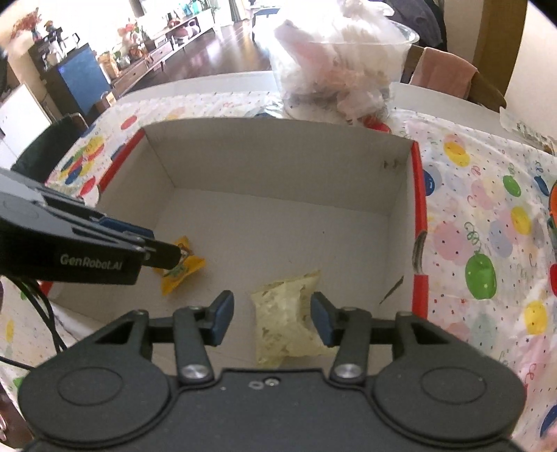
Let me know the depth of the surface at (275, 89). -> 434 mm
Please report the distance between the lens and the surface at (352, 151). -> 208 mm
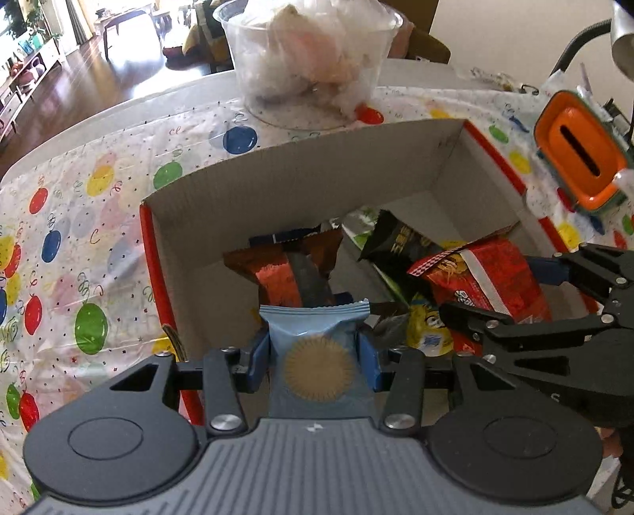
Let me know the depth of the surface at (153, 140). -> 334 mm
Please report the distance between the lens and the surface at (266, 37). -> 237 mm
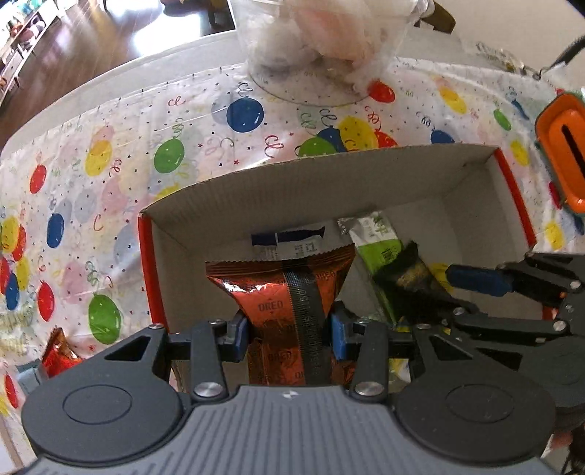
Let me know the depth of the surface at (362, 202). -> 235 mm
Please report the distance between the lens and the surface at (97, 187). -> 263 mm
